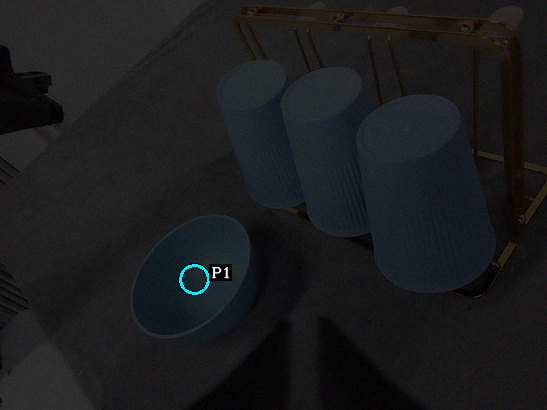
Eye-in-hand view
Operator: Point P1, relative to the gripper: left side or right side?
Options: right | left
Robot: left
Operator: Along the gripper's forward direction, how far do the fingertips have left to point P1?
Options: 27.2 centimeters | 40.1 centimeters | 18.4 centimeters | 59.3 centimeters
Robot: 27.2 centimeters
